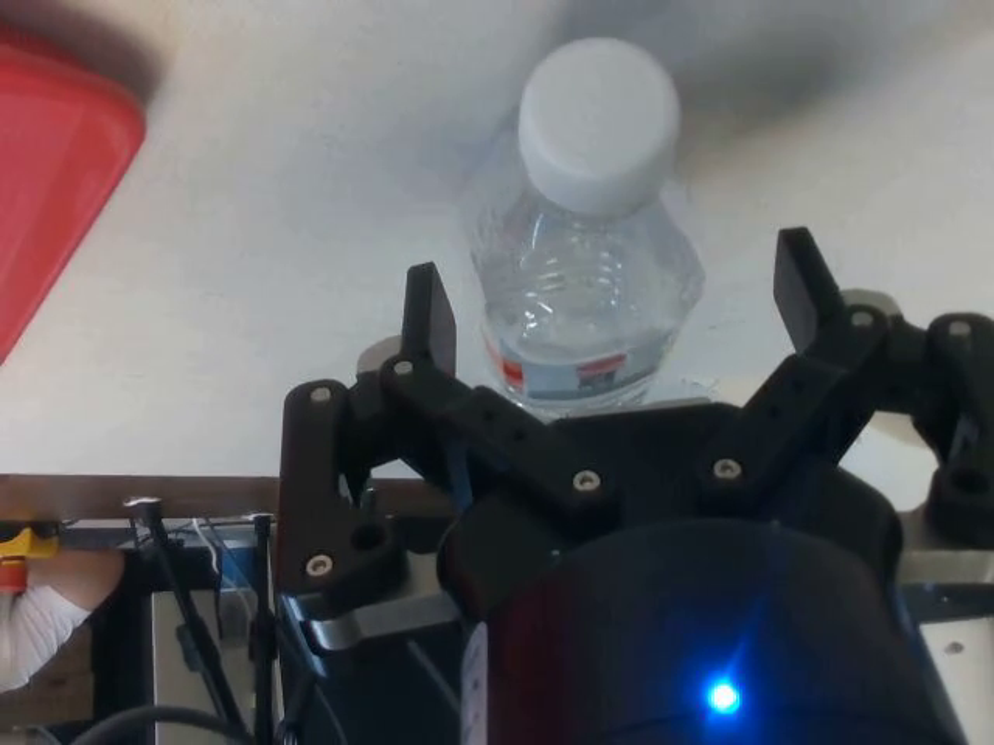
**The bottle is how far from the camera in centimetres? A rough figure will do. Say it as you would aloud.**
twenty-two centimetres

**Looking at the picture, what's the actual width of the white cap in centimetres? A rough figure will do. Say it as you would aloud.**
three centimetres

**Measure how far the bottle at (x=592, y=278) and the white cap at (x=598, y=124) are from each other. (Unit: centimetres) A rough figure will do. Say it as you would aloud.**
five centimetres

